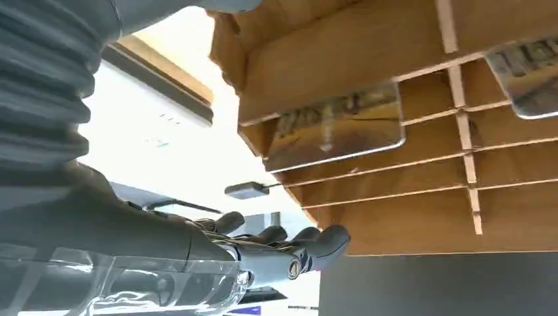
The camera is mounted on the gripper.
Query: Is the box at pixel (x=369, y=52) set back farther from the camera than pixel (x=147, y=122)?
1. Yes 2. No
Result: 2
Query: Please tell me the depth of pixel (x=221, y=61) as seen from the camera.
1. 72.4 centimeters 2. 33.2 centimeters 3. 15.2 centimeters
Result: 3
Query: Find the depth of pixel (x=203, y=38).
1. 9.4 centimeters 2. 20.3 centimeters 3. 44.1 centimeters
Result: 2
Query: From where the camera is, is pixel (x=495, y=132) the more distant one compared to pixel (x=184, y=33)?
1. No 2. Yes
Result: 1
Query: Is pixel (x=466, y=104) more than 6 centimeters from where the picture was taken?
1. No 2. Yes
Result: 2
